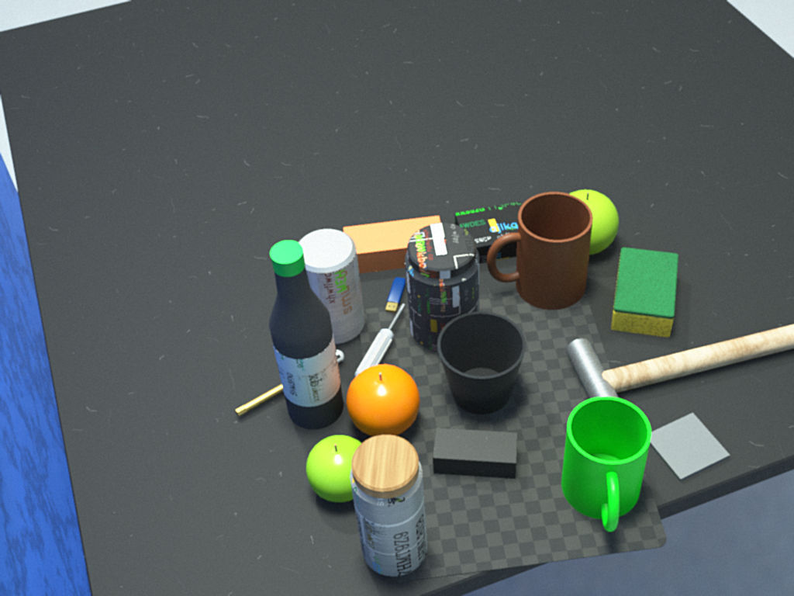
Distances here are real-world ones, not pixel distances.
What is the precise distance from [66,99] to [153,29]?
0.20 metres

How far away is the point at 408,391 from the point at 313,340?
0.12 meters

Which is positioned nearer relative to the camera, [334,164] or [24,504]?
[24,504]

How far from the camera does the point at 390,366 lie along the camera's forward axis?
1.05 m

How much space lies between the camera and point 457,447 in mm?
1023

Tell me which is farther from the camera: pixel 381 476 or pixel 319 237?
pixel 319 237

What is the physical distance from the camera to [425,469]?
104.0cm

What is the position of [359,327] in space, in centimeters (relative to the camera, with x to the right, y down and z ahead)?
(-4.2, 3.3, 115.9)

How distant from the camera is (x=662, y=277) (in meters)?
1.15

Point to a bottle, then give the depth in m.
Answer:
[303,343], 0.983 m

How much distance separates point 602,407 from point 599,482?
7.4 centimetres

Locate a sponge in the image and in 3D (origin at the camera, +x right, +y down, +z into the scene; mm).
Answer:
[645, 292], at (274, -6, 1140)

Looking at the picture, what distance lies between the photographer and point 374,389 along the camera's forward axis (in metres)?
1.03

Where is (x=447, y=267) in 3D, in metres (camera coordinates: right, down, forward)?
(0.052, -0.031, 1.051)

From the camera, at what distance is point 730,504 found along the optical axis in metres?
1.73

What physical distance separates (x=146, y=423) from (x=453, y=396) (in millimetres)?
327

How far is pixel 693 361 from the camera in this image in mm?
1086

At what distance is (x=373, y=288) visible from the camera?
121.9 centimetres

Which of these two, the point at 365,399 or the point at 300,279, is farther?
the point at 365,399
